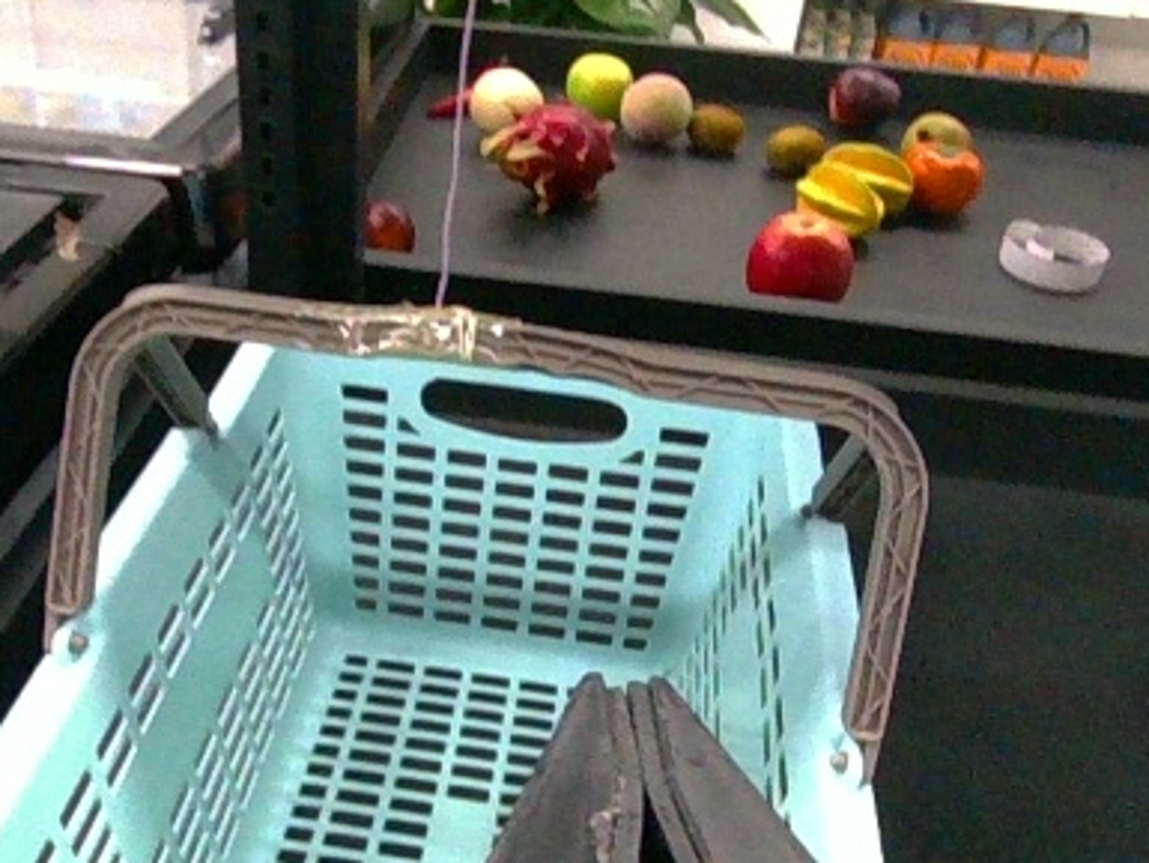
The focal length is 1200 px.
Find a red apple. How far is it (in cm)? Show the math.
Location: (801, 252)
Opposite edges: (751, 249), (852, 259)
Size in pixels = √((852 - 751)² + (259 - 249)²) = 101 px
Physical size ≈ 9.1 cm
Depth = focal length × physical size / size in pixels = 1200 × 9.1 / 101 = 108.1 cm
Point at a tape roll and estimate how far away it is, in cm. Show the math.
Location: (1052, 258)
Opposite edges: (1000, 250), (1106, 267)
Size in pixels = √((1106 - 1000)² + (267 - 250)²) = 107 px
Physical size ≈ 10.5 cm
Depth = focal length × physical size / size in pixels = 1200 × 10.5 / 107 = 117.8 cm
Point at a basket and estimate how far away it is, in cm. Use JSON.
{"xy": [204, 861], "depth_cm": 53.4}
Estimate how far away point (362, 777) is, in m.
0.63
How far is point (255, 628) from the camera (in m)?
0.59
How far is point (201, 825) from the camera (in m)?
0.53
